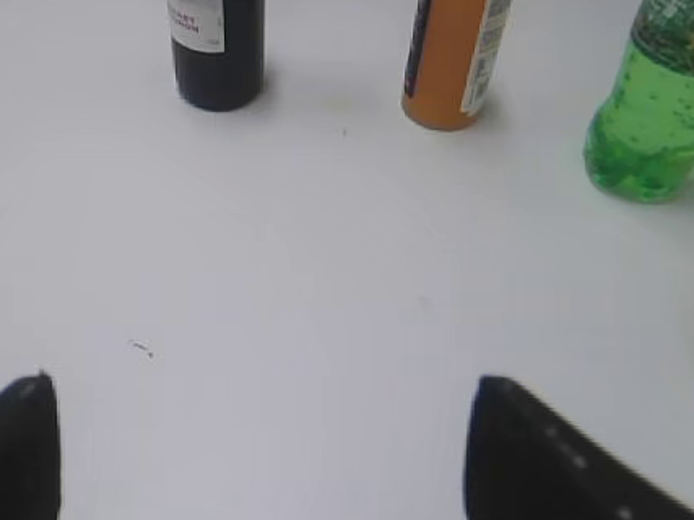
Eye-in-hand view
quick check: the sprite at (675,52) left or right of the tool tip Answer: right
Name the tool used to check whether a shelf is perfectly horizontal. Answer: A spirit level
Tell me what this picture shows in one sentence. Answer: A pale, mostly empty surface with a dark bottle, an orange cylindrical container and a green bottle cut off along the top edge, and dark gripper fingers in the bottom corners.
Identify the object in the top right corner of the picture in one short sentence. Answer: It is the lower part of a green, see-through bottle.
Tell me the along-axis distance from the gripper's tips to the sprite at (675,52). (Unit: centimetres) Answer: 27.4
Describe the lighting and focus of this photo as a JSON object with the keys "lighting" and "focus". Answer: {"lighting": "soft and fairly even", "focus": "slightly soft, with blurry dark shapes at the bottom edge"}
